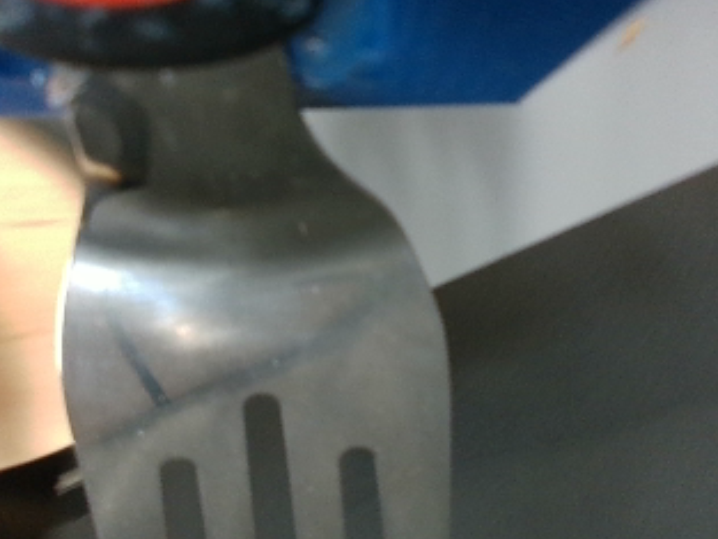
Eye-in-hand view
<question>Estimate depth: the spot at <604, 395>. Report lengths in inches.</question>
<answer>It's roughly 12.6 inches from the lens.</answer>
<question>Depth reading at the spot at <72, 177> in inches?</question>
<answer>It's 5.6 inches away.</answer>
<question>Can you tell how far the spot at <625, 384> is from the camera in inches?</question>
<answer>Around 12.6 inches.</answer>
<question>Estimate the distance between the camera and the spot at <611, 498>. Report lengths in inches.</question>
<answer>About 11.2 inches.</answer>
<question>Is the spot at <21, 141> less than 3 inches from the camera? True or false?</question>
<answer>false</answer>
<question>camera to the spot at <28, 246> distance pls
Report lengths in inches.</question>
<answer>Depth: 5.9 inches.</answer>
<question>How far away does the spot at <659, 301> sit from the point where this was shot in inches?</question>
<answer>Looks like 12.4 inches.</answer>
